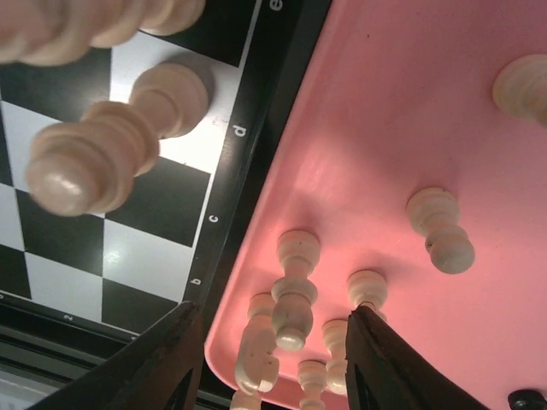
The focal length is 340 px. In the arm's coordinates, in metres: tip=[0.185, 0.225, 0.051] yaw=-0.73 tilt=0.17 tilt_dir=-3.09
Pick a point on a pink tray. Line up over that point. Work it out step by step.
Pink tray: pixel (396, 117)
Spot straight below the gripper: (279, 309)
Offset right in the picture ≈ 0.029 m
Offset up in the picture ≈ 0.049 m
Picture right, in the arm's axes = (cos(yaw), sin(yaw)) = (cos(-0.73), sin(-0.73)) = (0.745, -0.667)
Picture up, in the arm's axes = (-sin(yaw), cos(yaw)) = (0.667, 0.745)
Move = offset right × picture right + offset up × picture up = 0.029 × (0.745, -0.667) + 0.049 × (0.667, 0.745) = (0.054, 0.017) m
Target = tip + move = (0.185, 0.225) + (0.054, 0.017) = (0.239, 0.242) m
Length of the move = √(0.054² + 0.017²) = 0.057 m
Lined up before moving (within 0.02 m)? 0.057 ≥ 0.02, so no
